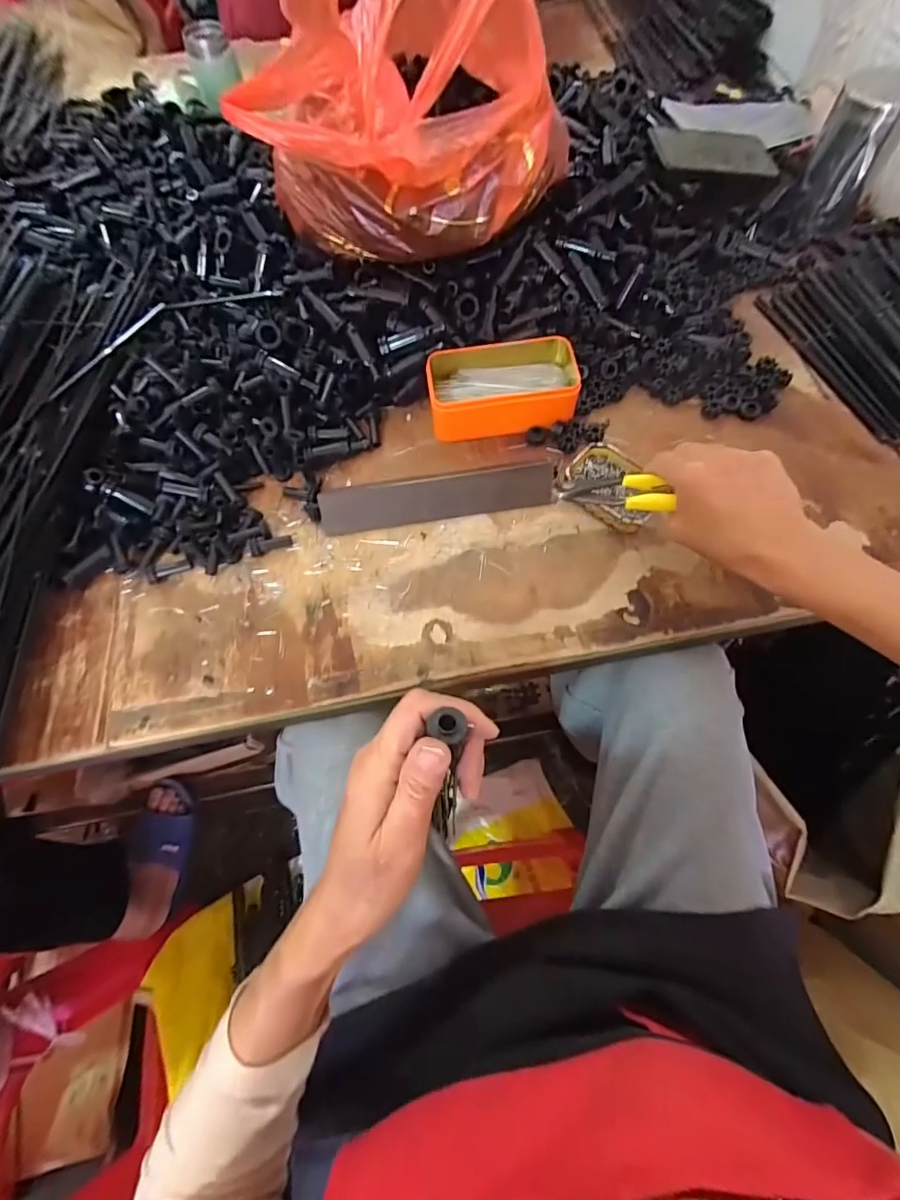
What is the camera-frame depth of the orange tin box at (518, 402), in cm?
49.0
